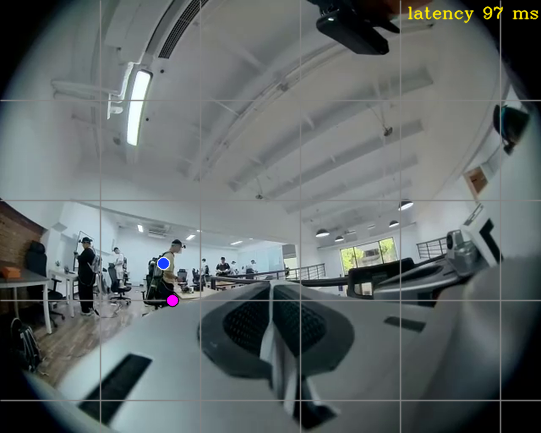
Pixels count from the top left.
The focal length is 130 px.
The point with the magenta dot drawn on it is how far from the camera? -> Estimated at 1.79 meters.
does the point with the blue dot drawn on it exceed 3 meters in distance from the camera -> No
